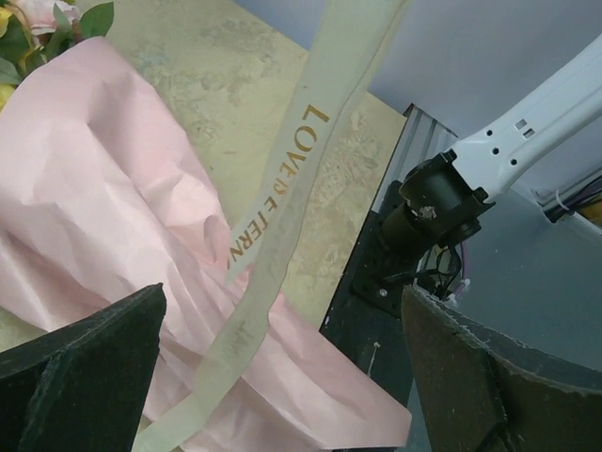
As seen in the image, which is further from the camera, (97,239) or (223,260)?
(223,260)

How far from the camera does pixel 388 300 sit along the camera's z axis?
461 mm

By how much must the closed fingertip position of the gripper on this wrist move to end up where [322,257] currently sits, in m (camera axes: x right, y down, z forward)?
(0.031, 0.011, 0.320)

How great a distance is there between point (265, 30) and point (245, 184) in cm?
31.8

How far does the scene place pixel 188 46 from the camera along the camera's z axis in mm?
562

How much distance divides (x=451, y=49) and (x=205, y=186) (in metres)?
0.48

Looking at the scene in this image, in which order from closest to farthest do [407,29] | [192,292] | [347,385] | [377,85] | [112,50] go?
[192,292], [347,385], [112,50], [407,29], [377,85]

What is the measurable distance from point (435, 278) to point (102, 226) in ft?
1.28

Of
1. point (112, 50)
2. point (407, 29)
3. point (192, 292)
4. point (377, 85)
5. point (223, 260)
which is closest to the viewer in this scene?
point (192, 292)

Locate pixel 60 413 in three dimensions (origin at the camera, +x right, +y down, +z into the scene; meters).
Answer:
(-0.050, 0.039, 0.083)

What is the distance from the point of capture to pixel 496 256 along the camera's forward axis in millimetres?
582

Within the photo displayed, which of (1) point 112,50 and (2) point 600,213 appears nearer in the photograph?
(1) point 112,50

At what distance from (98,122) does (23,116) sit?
0.147ft

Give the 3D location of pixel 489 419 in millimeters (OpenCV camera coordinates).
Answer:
(38, 39, 79)

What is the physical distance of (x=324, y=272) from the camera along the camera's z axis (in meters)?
0.46

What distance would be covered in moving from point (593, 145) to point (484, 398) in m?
0.70

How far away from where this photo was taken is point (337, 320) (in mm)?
429

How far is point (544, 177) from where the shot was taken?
0.69 meters

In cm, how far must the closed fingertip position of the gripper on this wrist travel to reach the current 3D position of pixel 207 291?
11.7

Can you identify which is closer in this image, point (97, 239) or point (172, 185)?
point (97, 239)

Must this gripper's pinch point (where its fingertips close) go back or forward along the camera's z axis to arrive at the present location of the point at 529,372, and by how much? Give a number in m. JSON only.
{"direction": "back", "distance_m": 0.076}

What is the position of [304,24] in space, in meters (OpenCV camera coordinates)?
(0.005, -0.328, 0.658)

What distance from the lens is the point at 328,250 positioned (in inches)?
18.81

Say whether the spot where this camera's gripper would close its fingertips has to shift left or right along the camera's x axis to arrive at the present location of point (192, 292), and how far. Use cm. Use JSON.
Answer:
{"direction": "left", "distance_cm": 6.0}

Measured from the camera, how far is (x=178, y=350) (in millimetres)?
253

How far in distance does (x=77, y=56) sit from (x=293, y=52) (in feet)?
1.25

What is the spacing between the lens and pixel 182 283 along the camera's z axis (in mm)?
247
